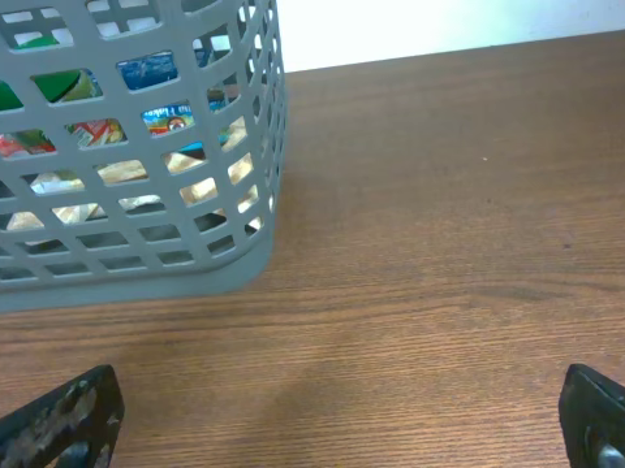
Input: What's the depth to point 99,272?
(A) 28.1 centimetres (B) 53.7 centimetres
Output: (A)
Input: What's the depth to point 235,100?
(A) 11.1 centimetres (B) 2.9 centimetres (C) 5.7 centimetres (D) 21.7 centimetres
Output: (D)
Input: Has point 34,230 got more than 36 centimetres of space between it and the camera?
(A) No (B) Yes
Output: (A)
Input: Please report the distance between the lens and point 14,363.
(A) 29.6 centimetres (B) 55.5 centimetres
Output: (A)
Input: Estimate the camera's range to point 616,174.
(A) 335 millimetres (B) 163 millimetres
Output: (A)
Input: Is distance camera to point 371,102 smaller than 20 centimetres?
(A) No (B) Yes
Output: (A)
